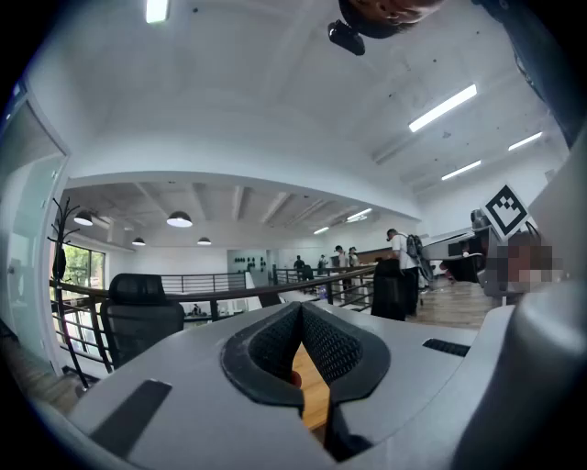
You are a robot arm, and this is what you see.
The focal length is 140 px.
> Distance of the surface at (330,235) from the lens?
The distance between the lens and the surface at (330,235) is 678.4 cm.
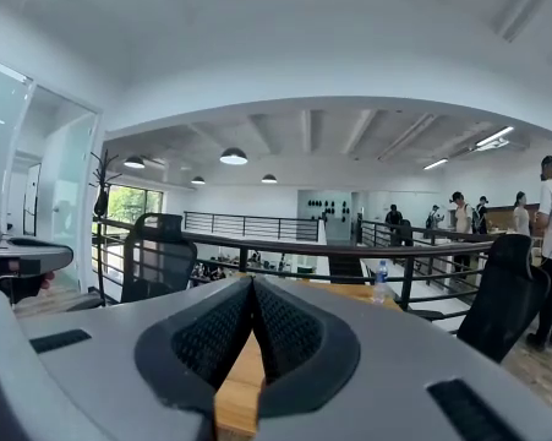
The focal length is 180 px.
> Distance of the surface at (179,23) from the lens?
The distance between the lens and the surface at (179,23) is 133.3 cm.
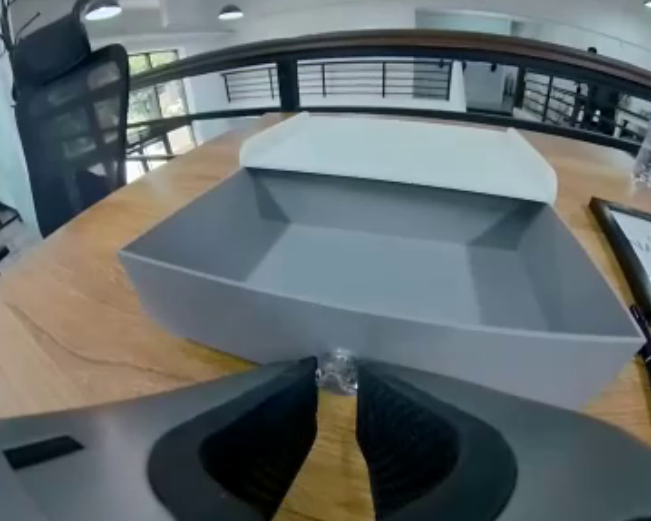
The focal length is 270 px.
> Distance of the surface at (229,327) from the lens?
The distance between the lens and the surface at (229,327) is 14.0 cm.
